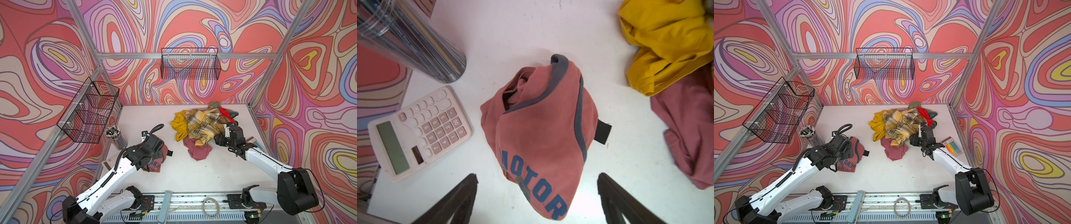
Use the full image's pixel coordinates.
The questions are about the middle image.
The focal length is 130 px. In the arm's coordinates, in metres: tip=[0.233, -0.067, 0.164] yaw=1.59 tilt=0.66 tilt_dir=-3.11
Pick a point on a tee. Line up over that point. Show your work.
Tee: pixel (540, 126)
Where the gripper would land: (535, 164)
Gap right in the image: about 0.008 m
Gap up in the image: about 0.045 m
Image right, in the arm's axes = (cos(yaw), sin(yaw)) = (cos(1.59), sin(1.59)) = (-0.019, 1.000)
Image up, in the arm's axes = (-sin(yaw), cos(yaw)) = (-1.000, -0.019)
Move = gap right * image right + gap up * image up = 0.008 * (-0.019, 1.000) + 0.045 * (-1.000, -0.019) = (-0.045, 0.007) m
Target = tip + move = (0.233, -0.067) + (-0.045, 0.007) = (0.188, -0.060) m
Distance to move = sqrt((-0.045)^2 + 0.007^2) = 0.046 m
Lined up before moving (within 0.02 m)? 0.046 >= 0.02, so no
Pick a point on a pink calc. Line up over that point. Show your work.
Pink calc: pixel (420, 132)
Where the gripper would land: (535, 164)
Gap right in the image: about -0.220 m
Gap up in the image: about 0.042 m
Image right, in the arm's axes = (cos(yaw), sin(yaw)) = (cos(1.59), sin(1.59)) = (-0.019, 1.000)
Image up, in the arm's axes = (-sin(yaw), cos(yaw)) = (-1.000, -0.019)
Move = gap right * image right + gap up * image up = -0.220 * (-0.019, 1.000) + 0.042 * (-1.000, -0.019) = (-0.038, -0.221) m
Target = tip + move = (0.233, -0.067) + (-0.038, -0.221) = (0.195, -0.288) m
Distance to move = sqrt((-0.038)^2 + (-0.221)^2) = 0.224 m
Lined up before moving (within 0.02 m)? 0.224 >= 0.02, so no
